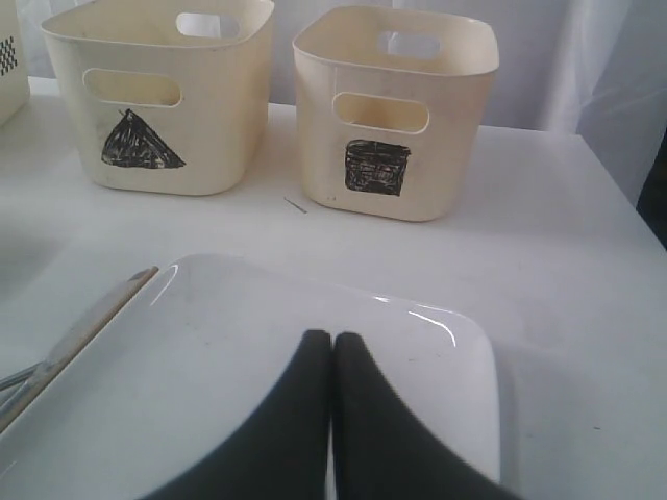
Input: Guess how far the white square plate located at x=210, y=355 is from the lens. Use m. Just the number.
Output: 0.365
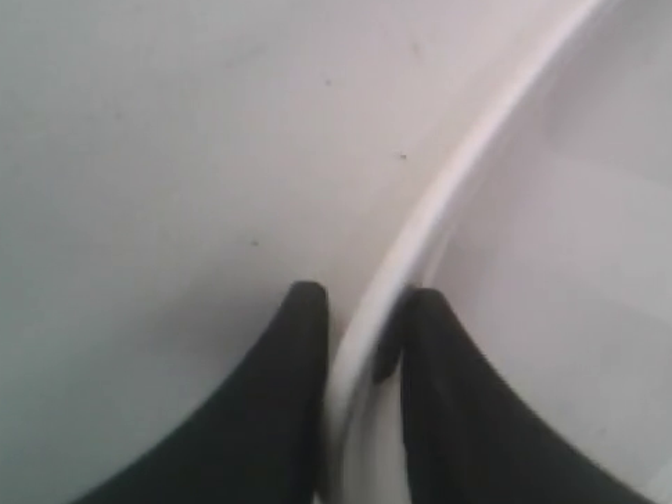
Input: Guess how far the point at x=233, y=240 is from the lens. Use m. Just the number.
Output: 0.123
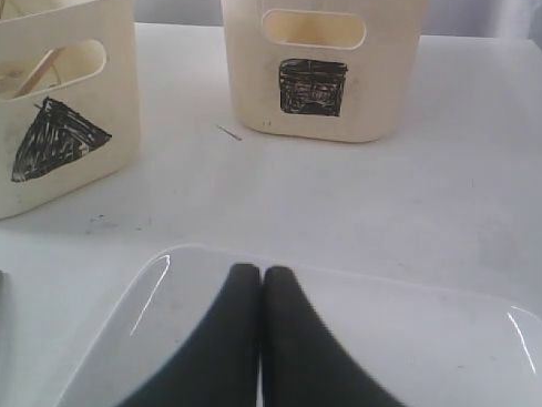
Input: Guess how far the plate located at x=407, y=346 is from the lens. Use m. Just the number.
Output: 0.326
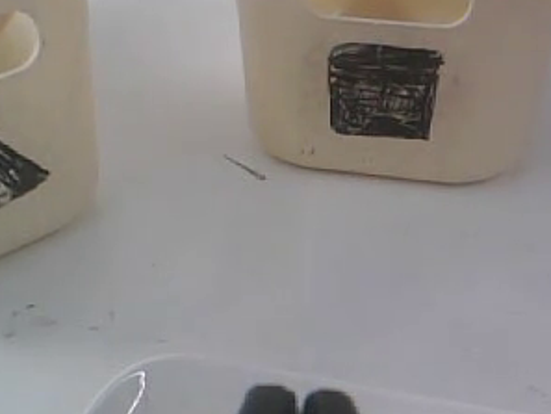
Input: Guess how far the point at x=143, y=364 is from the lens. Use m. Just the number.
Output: 0.378
